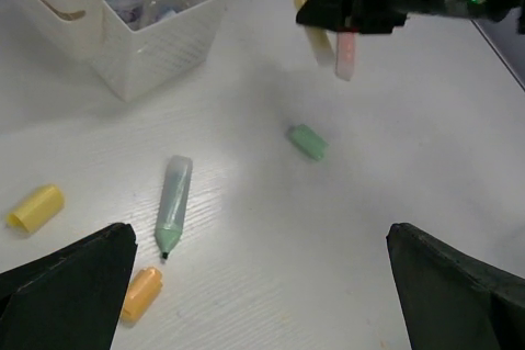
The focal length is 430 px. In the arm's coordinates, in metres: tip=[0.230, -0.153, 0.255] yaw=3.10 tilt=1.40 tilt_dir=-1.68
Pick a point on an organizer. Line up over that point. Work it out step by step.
Organizer: pixel (148, 30)
Going straight down, the gripper lands at: (165, 338)
Error right in the image ≈ -0.056 m
Error up in the image ≈ 0.229 m
Image right, in the arm's axes = (cos(yaw), sin(yaw)) = (cos(3.10), sin(3.10)) = (-0.999, 0.042)
Image up, in the arm's axes = (-sin(yaw), cos(yaw)) = (-0.042, -0.999)
Move = error right · image right + error up · image up = -0.056 · (-0.999, 0.042) + 0.229 · (-0.042, -0.999) = (0.046, -0.231) m
New position = tip + move = (0.230, -0.153) + (0.046, -0.231) = (0.276, -0.384) m
Distance to move = √(0.046² + (-0.231)²) = 0.236 m
Lined up already (within 0.02 m)? 0.236 ≥ 0.02, so no
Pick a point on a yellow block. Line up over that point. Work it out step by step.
Yellow block: pixel (36, 207)
Going straight down, the gripper lands at: (165, 338)
Error right in the image ≈ -0.118 m
Error up in the image ≈ 0.091 m
Image right, in the arm's axes = (cos(yaw), sin(yaw)) = (cos(3.10), sin(3.10)) = (-0.999, 0.042)
Image up, in the arm's axes = (-sin(yaw), cos(yaw)) = (-0.042, -0.999)
Move = error right · image right + error up · image up = -0.118 · (-0.999, 0.042) + 0.091 · (-0.042, -0.999) = (0.114, -0.096) m
New position = tip + move = (0.230, -0.153) + (0.114, -0.096) = (0.344, -0.249) m
Distance to move = √(0.114² + (-0.096)²) = 0.149 m
Lined up already (within 0.02 m)? 0.149 ≥ 0.02, so no
